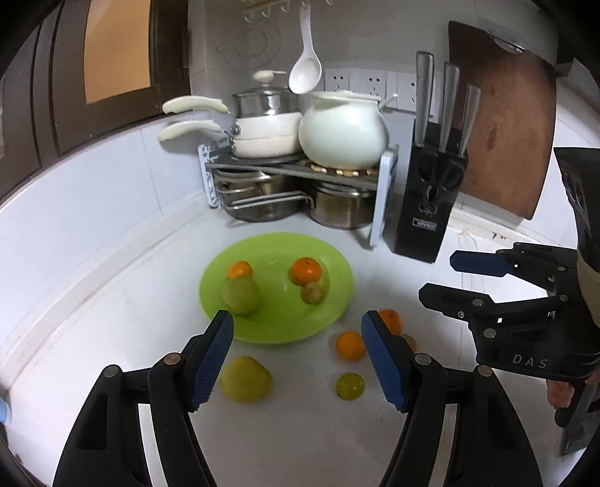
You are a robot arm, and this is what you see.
**Question:** If the yellow-green pear is to end up where the small green fruit at pixel <350, 386> is now, must it go right or left in the camera view?
**Answer:** Right.

**Question:** Compared with the small green fruit at pixel <350, 386>, does the knife block at pixel <429, 210> have more room between it and the photo's top edge?
**Answer:** No.

**Question:** Someone mistakenly called the bigger of these two the smaller one. Which did they call smaller, the small green fruit at pixel <350, 386> or the green plate at pixel <330, 315>?
**Answer:** The green plate.

